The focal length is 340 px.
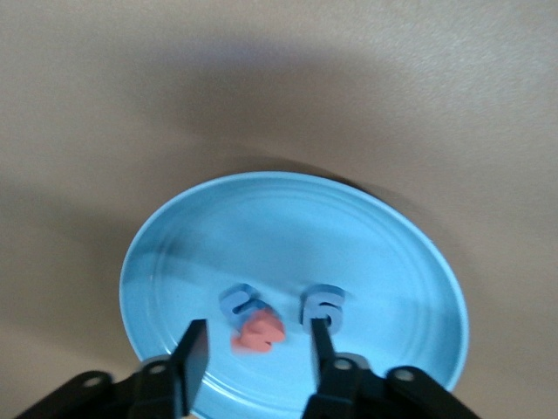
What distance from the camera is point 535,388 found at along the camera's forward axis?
20.6 centimetres

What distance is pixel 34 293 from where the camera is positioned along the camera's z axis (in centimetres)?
25.0

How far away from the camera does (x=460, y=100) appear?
153mm

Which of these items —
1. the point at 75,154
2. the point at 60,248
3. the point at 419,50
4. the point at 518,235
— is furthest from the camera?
the point at 60,248

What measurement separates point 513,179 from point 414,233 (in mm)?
55

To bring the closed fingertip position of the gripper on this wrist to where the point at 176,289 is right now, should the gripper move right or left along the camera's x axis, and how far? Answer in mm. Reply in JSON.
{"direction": "left", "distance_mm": 55}

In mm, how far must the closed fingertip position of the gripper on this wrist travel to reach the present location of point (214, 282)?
57

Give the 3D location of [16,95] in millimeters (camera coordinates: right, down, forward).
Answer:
(-151, -66, 190)

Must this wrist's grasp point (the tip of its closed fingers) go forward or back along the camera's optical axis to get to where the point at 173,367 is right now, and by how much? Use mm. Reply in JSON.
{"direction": "back", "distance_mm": 48}

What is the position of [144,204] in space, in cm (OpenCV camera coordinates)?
(-8.2, -0.4, 20.3)

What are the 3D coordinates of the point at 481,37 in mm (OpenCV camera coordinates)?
(86, -74, 143)

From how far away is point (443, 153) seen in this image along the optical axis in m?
0.16

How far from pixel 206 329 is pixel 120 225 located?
101mm

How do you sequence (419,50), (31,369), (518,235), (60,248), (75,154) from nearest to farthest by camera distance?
(419,50) → (518,235) → (75,154) → (60,248) → (31,369)

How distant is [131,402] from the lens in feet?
0.32

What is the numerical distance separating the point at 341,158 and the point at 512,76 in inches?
3.21

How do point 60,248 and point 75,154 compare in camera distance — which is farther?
point 60,248

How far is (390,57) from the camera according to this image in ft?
0.49

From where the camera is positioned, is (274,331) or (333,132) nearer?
(333,132)

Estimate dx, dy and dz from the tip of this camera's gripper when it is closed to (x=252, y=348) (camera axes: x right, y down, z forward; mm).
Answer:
(-7, 27, 49)

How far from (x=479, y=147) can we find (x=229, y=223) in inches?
5.21

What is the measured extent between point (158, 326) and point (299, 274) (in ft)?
0.33

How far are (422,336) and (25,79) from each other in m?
0.27

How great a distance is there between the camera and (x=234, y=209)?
18.6 cm

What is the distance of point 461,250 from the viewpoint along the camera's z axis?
18.0 centimetres

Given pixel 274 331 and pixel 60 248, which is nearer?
pixel 274 331

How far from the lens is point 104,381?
10.6cm
